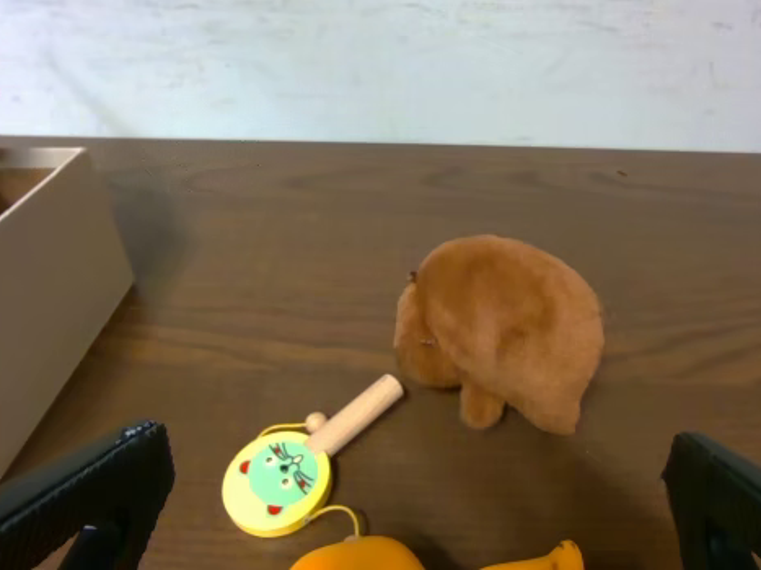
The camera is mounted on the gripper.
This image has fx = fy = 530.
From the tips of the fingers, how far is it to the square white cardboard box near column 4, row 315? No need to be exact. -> About 25 cm.
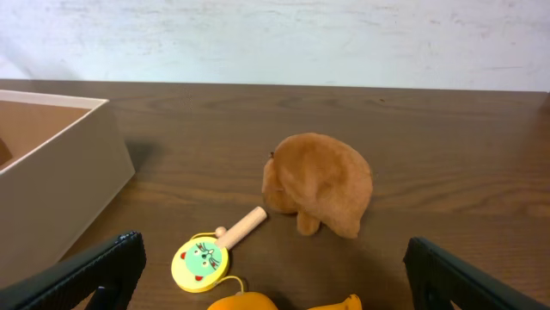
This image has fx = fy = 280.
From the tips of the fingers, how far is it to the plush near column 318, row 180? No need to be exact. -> About 16 cm.
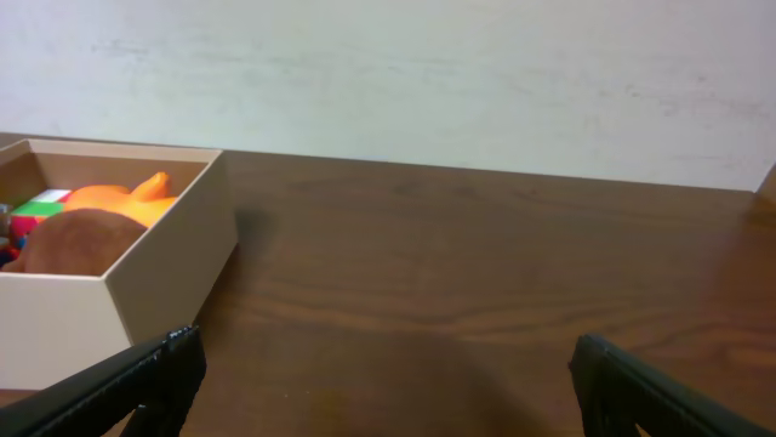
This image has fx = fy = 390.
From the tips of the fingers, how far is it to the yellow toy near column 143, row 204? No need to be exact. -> About 33 cm.
